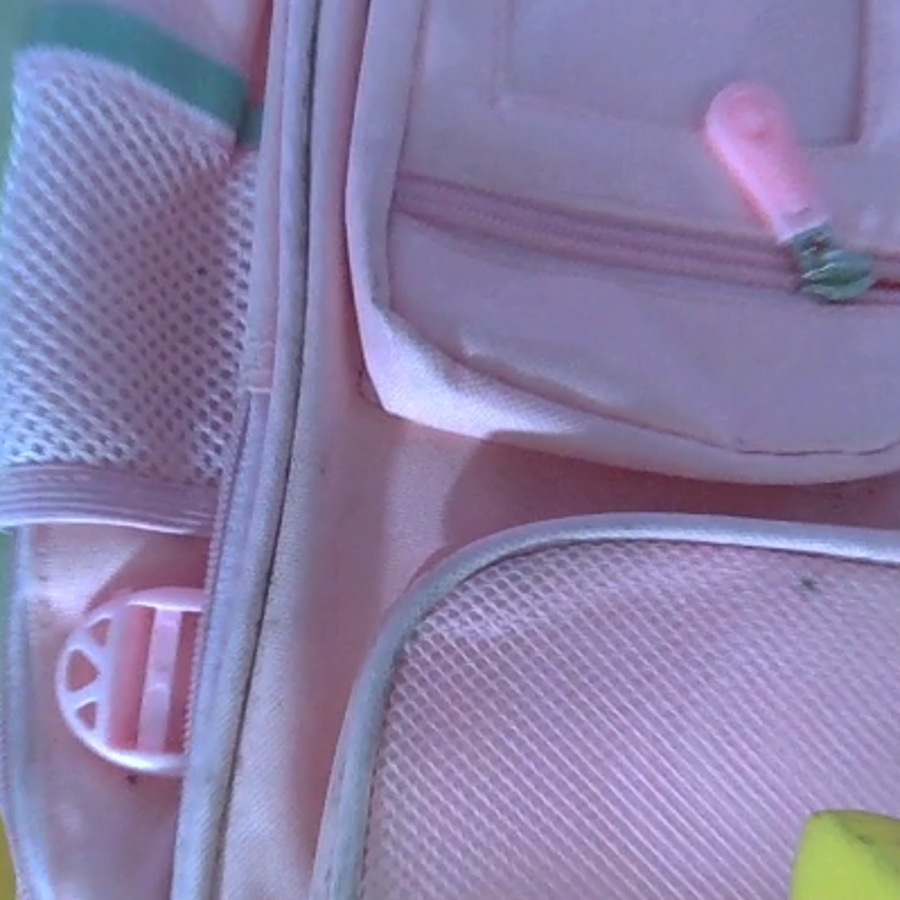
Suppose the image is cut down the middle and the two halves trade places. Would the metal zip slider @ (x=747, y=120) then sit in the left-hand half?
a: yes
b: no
a
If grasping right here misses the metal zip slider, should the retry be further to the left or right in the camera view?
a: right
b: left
a
